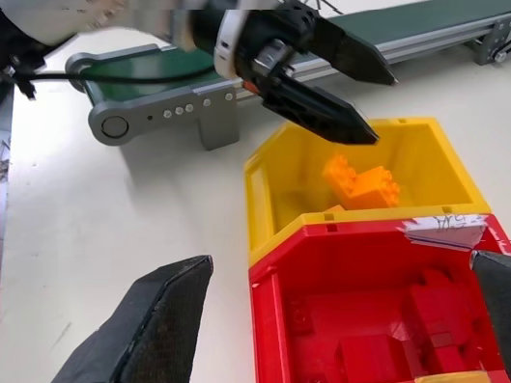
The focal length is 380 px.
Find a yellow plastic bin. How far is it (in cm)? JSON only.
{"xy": [291, 197], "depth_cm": 37.0}
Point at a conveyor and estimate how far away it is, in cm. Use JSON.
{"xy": [407, 31], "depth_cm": 48.3}
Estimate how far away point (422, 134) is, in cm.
33.6
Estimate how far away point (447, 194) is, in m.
0.312
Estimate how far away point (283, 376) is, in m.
0.214
